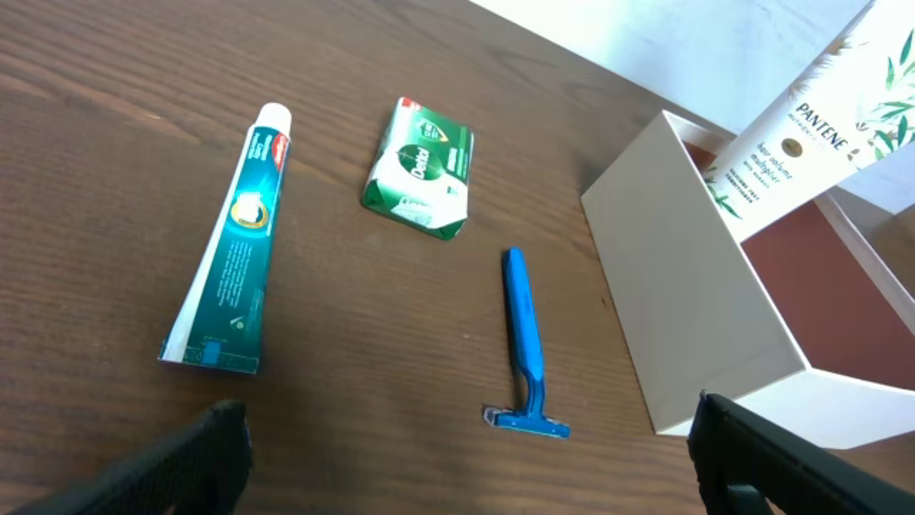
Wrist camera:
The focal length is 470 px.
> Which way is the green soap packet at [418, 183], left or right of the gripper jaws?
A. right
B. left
B
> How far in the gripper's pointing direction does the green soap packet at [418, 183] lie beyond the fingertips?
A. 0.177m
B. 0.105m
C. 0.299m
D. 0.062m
A
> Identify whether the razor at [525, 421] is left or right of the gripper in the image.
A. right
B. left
A
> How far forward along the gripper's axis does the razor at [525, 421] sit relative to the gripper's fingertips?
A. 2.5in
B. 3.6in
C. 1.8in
B
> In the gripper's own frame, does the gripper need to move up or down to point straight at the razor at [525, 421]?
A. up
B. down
B
